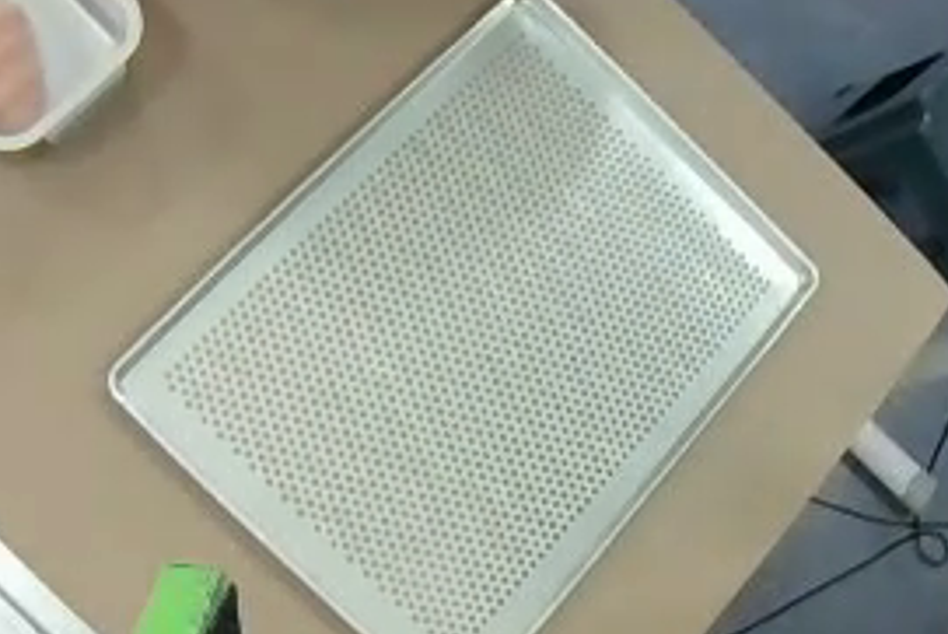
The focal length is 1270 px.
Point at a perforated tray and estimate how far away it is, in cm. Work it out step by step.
Pixel: (449, 362)
Opposite edges: (276, 551), (687, 139)
Size in pixels = √((687 − 276)² + (551 − 139)²) = 582 px
Physical size ≈ 40.2 cm
Distance = focal length × physical size / size in pixels = 1270 × 40.2 / 582 = 87.7 cm
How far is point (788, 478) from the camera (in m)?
0.88
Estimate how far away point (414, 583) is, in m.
0.78
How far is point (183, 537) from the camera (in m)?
0.74
